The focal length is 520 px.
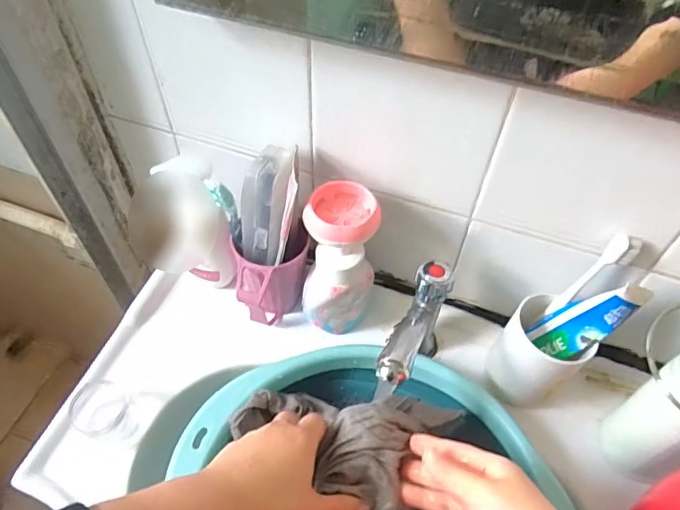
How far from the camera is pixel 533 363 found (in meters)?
0.463

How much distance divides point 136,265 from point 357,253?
380 millimetres

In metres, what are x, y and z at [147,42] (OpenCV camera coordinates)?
(-0.168, -0.185, 0.455)

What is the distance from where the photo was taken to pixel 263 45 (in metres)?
0.417

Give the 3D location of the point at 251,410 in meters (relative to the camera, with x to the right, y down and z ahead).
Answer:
(-0.079, 0.139, 0.470)

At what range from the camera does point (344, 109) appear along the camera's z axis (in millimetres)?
436

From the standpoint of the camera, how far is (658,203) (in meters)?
0.395

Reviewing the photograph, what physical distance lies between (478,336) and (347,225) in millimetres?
216

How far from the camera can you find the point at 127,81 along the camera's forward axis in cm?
51.3

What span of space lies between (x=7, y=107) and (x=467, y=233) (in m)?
0.467

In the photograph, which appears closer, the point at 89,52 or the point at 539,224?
the point at 539,224

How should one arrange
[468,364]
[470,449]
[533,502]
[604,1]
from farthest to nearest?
[468,364] > [470,449] > [533,502] > [604,1]

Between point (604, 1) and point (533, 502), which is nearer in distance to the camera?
point (604, 1)

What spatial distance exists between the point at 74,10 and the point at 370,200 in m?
0.310

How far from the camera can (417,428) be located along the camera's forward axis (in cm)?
42.8

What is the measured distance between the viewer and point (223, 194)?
0.445m

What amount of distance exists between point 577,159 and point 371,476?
28.0 cm

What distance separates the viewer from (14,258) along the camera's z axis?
4.446 ft

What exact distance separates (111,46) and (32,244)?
1.087 meters

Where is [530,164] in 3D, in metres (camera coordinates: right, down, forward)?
(0.147, -0.070, 0.403)

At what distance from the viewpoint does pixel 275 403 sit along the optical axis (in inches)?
19.12

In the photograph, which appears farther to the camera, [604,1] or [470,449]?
[470,449]

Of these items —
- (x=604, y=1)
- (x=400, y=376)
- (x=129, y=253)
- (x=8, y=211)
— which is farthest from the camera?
(x=8, y=211)
